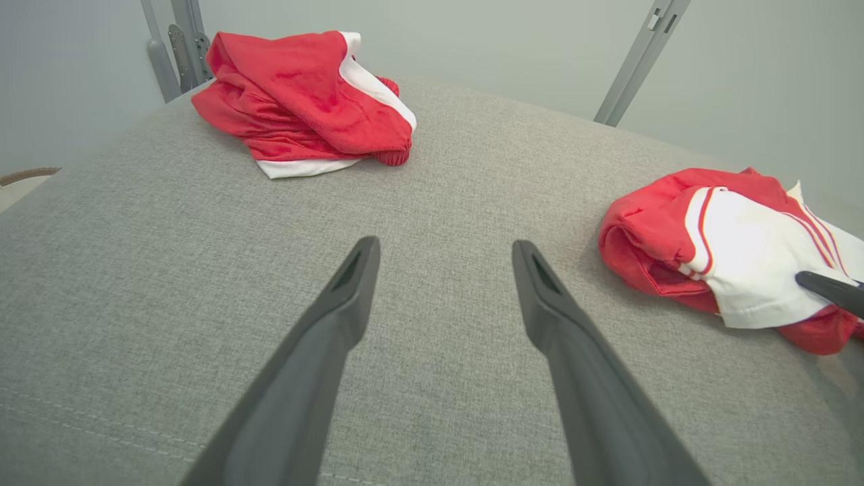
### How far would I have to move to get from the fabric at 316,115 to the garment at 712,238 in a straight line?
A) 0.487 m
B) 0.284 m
B) 0.284 m

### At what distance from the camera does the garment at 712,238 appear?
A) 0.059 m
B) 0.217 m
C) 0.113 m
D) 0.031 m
B) 0.217 m

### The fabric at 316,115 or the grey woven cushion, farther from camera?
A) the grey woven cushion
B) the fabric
B) the fabric

